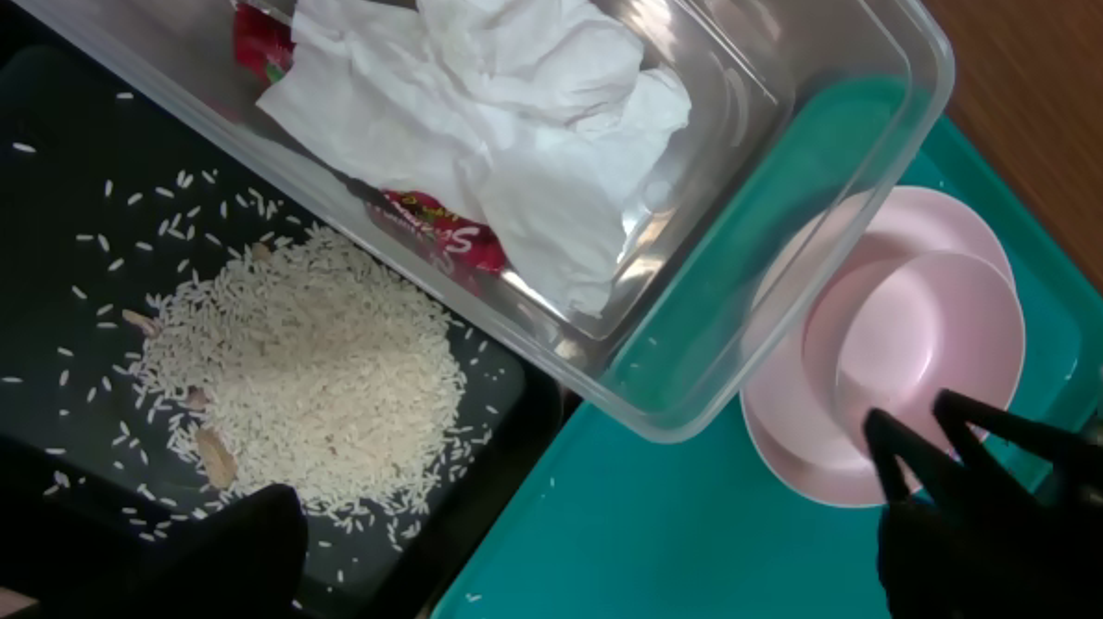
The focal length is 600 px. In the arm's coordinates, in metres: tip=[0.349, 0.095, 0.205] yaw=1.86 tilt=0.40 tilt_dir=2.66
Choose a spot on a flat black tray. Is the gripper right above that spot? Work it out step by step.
Flat black tray: at (75, 175)
Where the gripper would land: (495, 344)
Gap right in the image ~ -0.156 m
Gap up in the image ~ 0.058 m
Image right, in the arm's axes = (cos(yaw), sin(yaw)) = (cos(1.86), sin(1.86)) = (-0.285, 0.958)
Image up, in the arm's axes = (-sin(yaw), cos(yaw)) = (-0.958, -0.285)
Move = gap right * image right + gap up * image up = -0.156 * (-0.285, 0.958) + 0.058 * (-0.958, -0.285) = (-0.011, -0.166) m
Goal = tip + move = (0.349, 0.095) + (-0.011, -0.166) = (0.338, -0.071) m
Length of the move = sqrt((-0.011)**2 + (-0.166)**2) = 0.166 m
Lined up (within 0.02 m)? 0.166 >= 0.02, so no
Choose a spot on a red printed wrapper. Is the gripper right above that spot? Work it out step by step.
Red printed wrapper: at (445, 230)
Where the gripper would land: (495, 344)
Gap right in the image ~ -0.013 m
Gap up in the image ~ 0.036 m
Image right, in the arm's axes = (cos(yaw), sin(yaw)) = (cos(1.86), sin(1.86)) = (-0.285, 0.958)
Image up, in the arm's axes = (-sin(yaw), cos(yaw)) = (-0.958, -0.285)
Move = gap right * image right + gap up * image up = -0.013 * (-0.285, 0.958) + 0.036 * (-0.958, -0.285) = (-0.031, -0.023) m
Goal = tip + move = (0.349, 0.095) + (-0.031, -0.023) = (0.318, 0.072) m
Length of the move = sqrt((-0.031)**2 + (-0.023)**2) = 0.039 m
Lined up (within 0.02 m)? 0.039 >= 0.02, so no
